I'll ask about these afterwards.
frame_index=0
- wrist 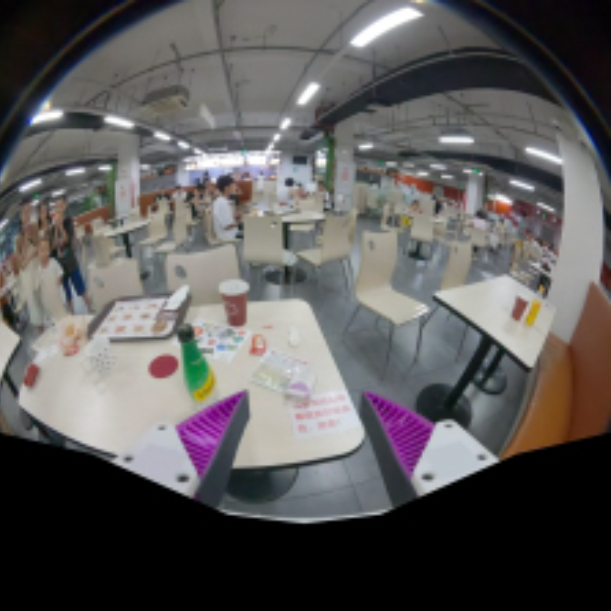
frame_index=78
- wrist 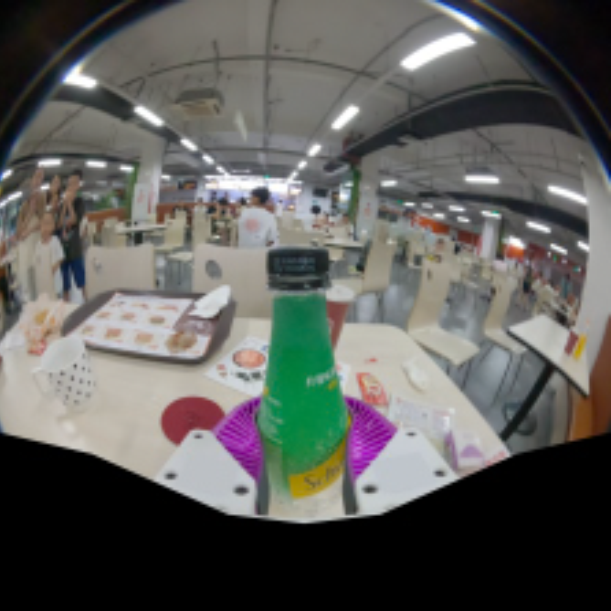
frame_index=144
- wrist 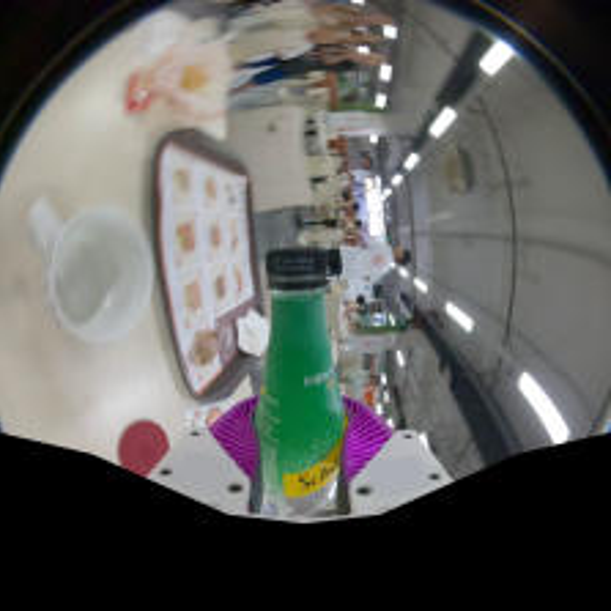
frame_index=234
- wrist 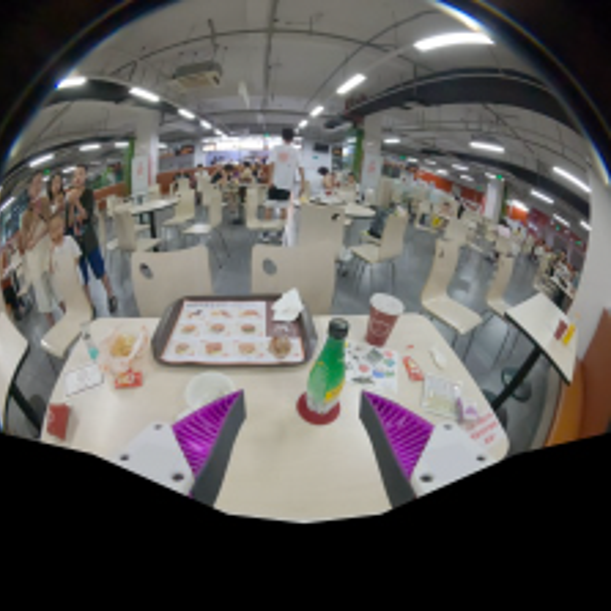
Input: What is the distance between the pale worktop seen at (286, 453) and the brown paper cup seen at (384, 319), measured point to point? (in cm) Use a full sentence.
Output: The vector from the pale worktop seen at (286, 453) to the brown paper cup seen at (384, 319) has a length of 38.7 centimeters.
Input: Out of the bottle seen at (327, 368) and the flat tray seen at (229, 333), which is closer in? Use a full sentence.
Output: Looking at the bottle seen at (327, 368) and the flat tray seen at (229, 333), the camera sits closer to the bottle.
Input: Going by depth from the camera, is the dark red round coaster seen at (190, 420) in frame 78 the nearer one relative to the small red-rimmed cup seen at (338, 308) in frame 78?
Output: yes
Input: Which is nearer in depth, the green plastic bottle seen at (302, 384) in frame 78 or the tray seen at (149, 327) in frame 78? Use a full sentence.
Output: In the comparison between the green plastic bottle seen at (302, 384) in frame 78 and the tray seen at (149, 327) in frame 78, the closer to the camera is the green plastic bottle.
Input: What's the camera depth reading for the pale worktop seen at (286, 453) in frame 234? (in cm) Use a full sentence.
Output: The pale worktop seen at (286, 453) in frame 234 is at a depth of 36.9 centimeters.
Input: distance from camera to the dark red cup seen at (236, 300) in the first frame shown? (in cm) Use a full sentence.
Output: The dark red cup seen at (236, 300) in the first frame shown appears at a camera distance of 67.2 centimeters.
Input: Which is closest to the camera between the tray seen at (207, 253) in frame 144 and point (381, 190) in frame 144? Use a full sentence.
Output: Of the tray seen at (207, 253) in frame 144 and point (381, 190) in frame 144, the camera is closer to the tray seen at (207, 253) in frame 144.
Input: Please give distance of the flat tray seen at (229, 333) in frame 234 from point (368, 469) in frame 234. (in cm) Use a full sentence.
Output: The real-world distance between the flat tray seen at (229, 333) in frame 234 and point (368, 469) in frame 234 is approximately 47.2 centimeters.
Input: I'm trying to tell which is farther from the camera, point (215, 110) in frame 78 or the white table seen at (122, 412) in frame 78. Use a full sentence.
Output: Of point (215, 110) in frame 78 and the white table seen at (122, 412) in frame 78, the one farther from the camera is point (215, 110) in frame 78.
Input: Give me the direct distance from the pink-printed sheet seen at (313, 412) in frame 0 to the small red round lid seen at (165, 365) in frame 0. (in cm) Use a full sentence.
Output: The straight-line distance between the pink-printed sheet seen at (313, 412) in frame 0 and the small red round lid seen at (165, 365) in frame 0 is 40.2 centimeters.
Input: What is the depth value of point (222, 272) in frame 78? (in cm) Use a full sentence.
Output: Looking through the camera, point (222, 272) in frame 78 is about 74.8 centimeters away.
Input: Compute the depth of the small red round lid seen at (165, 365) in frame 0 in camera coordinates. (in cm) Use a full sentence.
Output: The distance between the lens and the small red round lid seen at (165, 365) in frame 0 is 54.5 centimeters.
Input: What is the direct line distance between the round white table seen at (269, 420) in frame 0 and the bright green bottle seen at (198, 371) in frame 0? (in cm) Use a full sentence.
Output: From the round white table seen at (269, 420) in frame 0 to the bright green bottle seen at (198, 371) in frame 0 it is 17.6 centimeters.
